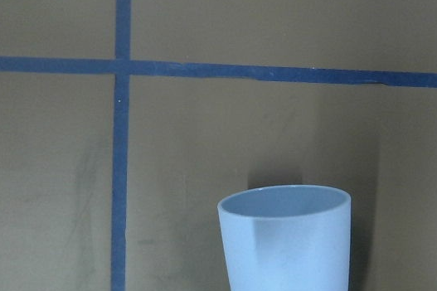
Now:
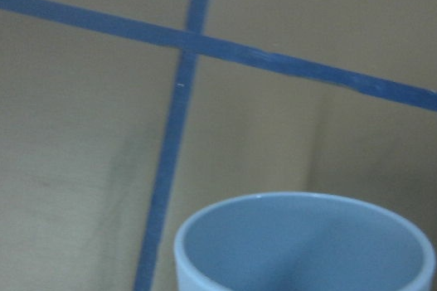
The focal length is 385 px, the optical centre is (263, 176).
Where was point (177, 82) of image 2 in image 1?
[116, 100]
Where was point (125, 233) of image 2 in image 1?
[97, 226]
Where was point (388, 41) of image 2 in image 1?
[271, 37]
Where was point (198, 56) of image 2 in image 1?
[129, 76]
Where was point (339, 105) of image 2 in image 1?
[244, 93]
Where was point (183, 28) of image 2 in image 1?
[114, 57]
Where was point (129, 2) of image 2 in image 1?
[67, 45]
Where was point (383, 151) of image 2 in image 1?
[286, 121]
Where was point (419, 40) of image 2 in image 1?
[294, 32]
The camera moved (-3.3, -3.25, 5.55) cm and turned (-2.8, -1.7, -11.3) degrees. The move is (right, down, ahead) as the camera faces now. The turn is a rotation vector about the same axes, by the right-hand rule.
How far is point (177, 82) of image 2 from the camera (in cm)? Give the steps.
In image 1: (116, 100)
Lens distortion: small
Without the rotation = (116, 100) rotated by (2.8, 1.7, 11.3) degrees = (147, 55)
Parallax in x = 147 − 177 = -30 px
Pixels from centre = 147 − 263 = -116 px
Depth = (focal length × move right − pixels from centre × move ahead) ÷ parallax = (385 × (-3.3) − (-116) × 5.55) ÷ (-30) = (-1270.5 − (-643.8)) ÷ (-30) = -626.7 ÷ (-30) = 20.9 cm
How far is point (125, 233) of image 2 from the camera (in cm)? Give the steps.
In image 1: (97, 226)
Lens distortion: small
Without the rotation = (97, 226) rotated by (2.8, 1.7, 11.3) degrees = (106, 175)
Parallax in y = 175 − 233 = -58 px
Pixels from centre = 175 − 176 = -1 px
Depth = (focal length × move down − pixels from centre × move ahead) ÷ parallax = (385 × (-3.25) − (-1) × 5.55) ÷ (-58) = (-1251.25 − (-5.55)) ÷ (-58) = -1245.7 ÷ (-58) = 21.5 cm
